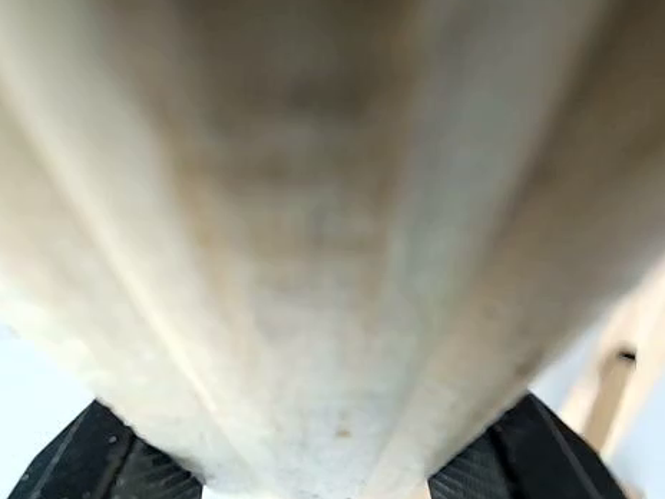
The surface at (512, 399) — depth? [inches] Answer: 2.4 in
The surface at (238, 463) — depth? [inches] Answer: 2.5 in
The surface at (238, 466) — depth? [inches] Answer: 2.5 in
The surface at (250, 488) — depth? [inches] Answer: 2.8 in
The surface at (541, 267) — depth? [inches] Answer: 1.7 in
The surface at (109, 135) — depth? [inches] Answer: 1.3 in
